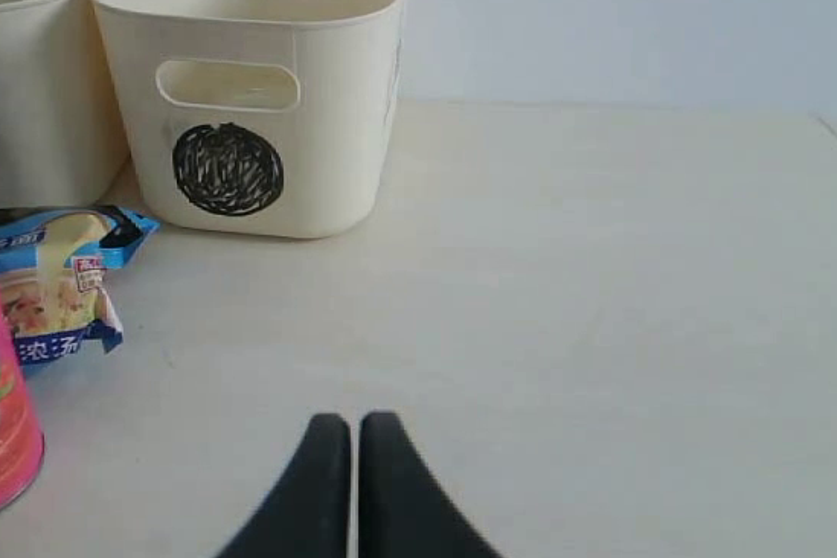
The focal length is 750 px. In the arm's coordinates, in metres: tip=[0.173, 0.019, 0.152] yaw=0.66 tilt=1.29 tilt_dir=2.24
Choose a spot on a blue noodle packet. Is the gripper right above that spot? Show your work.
Blue noodle packet: at (54, 272)
Spot straight below the gripper: below the image
Offset right in the image ≈ -0.143 m
Offset up in the image ≈ 0.204 m
Image right, in the arm's axes = (cos(yaw), sin(yaw)) = (cos(0.66), sin(0.66)) = (0.790, 0.613)
Image up, in the arm's axes = (-sin(yaw), cos(yaw)) = (-0.613, 0.790)
Move = offset right × image right + offset up × image up = -0.143 × (0.790, 0.613) + 0.204 × (-0.613, 0.790) = (-0.238, 0.074) m
Target = tip + move = (0.173, 0.019) + (-0.238, 0.074) = (-0.065, 0.093) m
Distance to move = √((-0.238)² + 0.074²) = 0.249 m
Lined up (within 0.02 m)? 0.249 ≥ 0.02, so no
